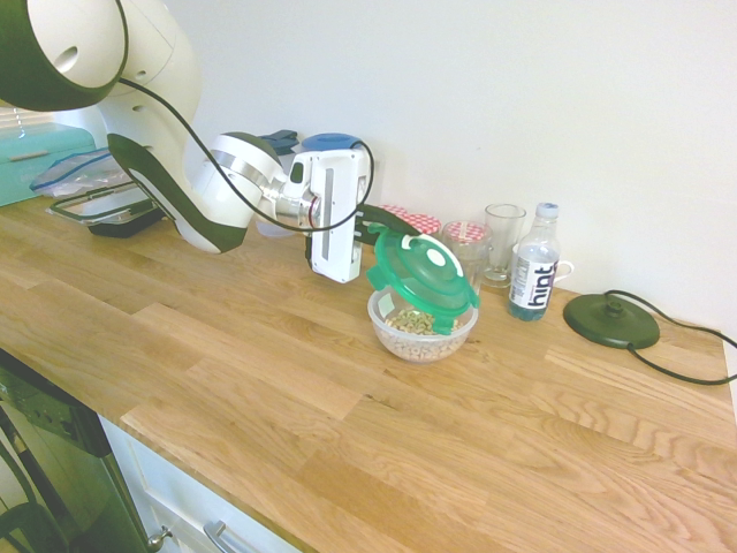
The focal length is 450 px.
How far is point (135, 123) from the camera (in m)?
0.44
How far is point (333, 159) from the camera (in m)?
0.64
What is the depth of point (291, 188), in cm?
67.4
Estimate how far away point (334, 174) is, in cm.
65.0
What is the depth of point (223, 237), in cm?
61.9
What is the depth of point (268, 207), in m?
0.70
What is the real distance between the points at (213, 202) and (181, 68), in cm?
20.9
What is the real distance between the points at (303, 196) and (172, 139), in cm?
22.6
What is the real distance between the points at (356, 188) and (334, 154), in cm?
5.6
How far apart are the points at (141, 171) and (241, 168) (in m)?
0.17
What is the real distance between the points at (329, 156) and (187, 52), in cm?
24.0
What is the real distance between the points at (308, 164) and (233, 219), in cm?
13.3
